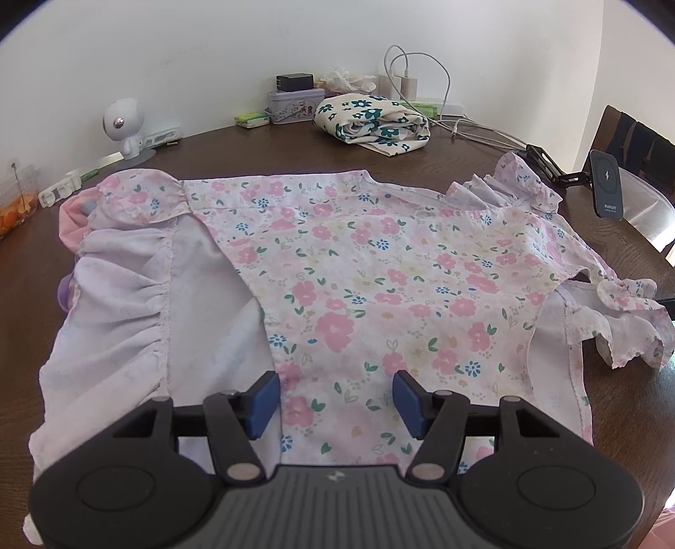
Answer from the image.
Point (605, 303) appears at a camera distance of 201 mm.
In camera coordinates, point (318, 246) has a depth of 227 mm.
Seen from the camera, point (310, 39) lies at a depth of 464 mm.
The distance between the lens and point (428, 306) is 193 mm.
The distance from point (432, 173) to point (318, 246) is 227 mm.
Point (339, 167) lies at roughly 367 mm from the camera.
